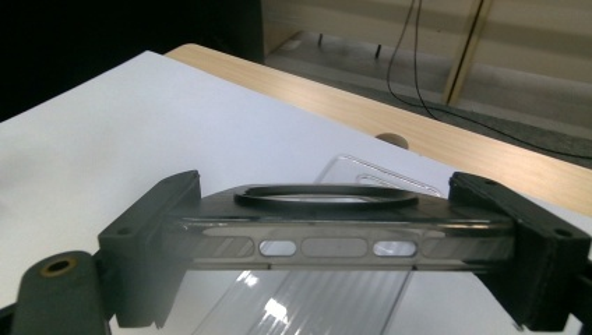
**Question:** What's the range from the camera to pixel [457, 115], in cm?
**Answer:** roughly 148.9 centimeters

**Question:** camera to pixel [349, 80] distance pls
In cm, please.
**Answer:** roughly 178.6 centimeters

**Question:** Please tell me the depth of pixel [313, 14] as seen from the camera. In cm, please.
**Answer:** roughly 157.8 centimeters

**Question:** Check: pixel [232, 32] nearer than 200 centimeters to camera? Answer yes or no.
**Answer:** yes

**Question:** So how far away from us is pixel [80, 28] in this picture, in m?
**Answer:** roughly 0.976 meters

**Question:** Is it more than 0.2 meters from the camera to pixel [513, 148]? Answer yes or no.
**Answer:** yes

